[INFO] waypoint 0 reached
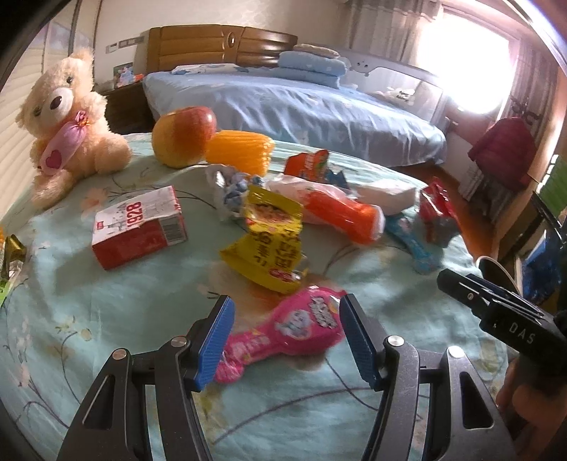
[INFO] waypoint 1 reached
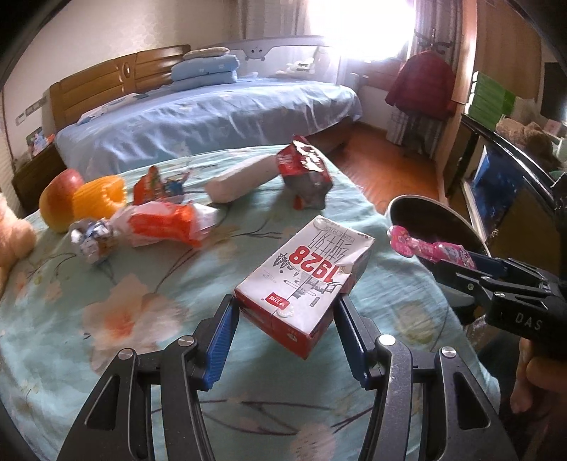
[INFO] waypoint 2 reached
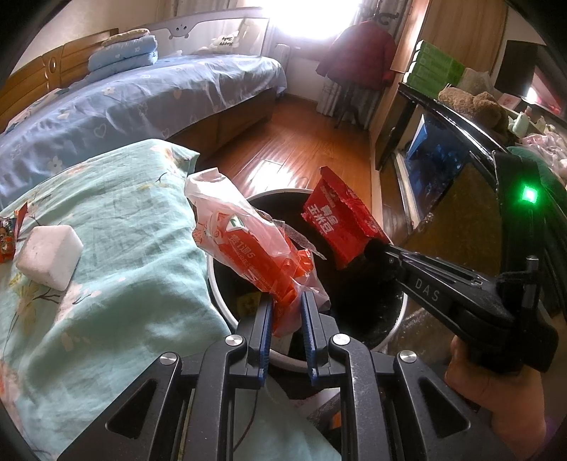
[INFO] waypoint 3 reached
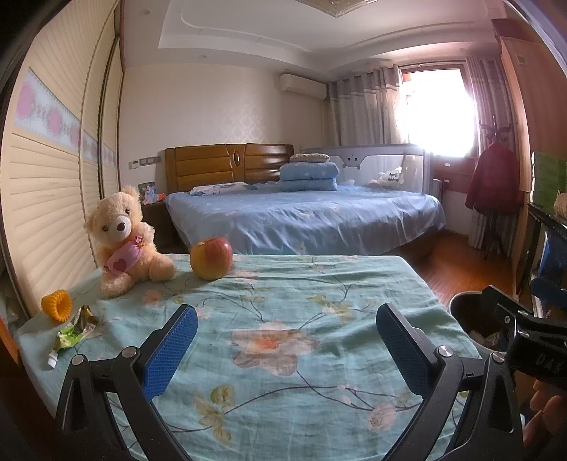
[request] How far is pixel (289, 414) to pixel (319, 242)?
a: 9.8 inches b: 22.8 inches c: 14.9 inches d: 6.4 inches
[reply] b
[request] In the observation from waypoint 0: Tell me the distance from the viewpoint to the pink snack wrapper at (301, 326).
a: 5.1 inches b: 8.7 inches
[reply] a
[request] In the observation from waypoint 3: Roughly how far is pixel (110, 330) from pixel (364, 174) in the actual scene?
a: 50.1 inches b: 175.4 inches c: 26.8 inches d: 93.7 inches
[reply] d
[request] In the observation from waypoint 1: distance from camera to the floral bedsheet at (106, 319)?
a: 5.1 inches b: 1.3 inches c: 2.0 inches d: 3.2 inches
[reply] a
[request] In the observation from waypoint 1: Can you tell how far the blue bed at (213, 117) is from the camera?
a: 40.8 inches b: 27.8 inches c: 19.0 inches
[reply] c
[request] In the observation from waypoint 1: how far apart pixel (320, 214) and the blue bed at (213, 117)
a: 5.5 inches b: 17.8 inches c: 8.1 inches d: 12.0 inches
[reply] b
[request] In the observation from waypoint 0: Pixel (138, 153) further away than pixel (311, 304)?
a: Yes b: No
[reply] a
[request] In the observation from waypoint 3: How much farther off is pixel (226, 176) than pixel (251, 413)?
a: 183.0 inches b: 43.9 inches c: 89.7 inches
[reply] c
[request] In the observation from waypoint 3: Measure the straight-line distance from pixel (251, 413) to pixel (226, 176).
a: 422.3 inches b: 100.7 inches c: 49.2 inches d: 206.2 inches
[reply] b
